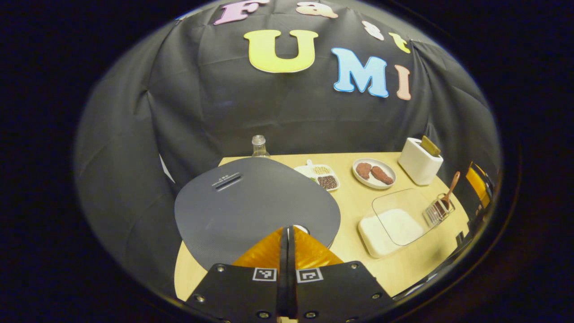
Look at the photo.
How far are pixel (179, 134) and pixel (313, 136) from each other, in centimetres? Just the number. 70.6
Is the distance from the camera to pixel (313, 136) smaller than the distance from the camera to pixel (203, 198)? No.
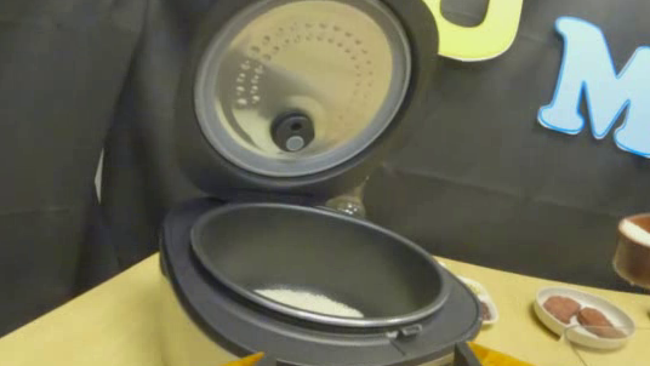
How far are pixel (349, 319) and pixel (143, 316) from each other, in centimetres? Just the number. 27.6
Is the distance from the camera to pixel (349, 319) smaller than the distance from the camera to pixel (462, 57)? Yes.
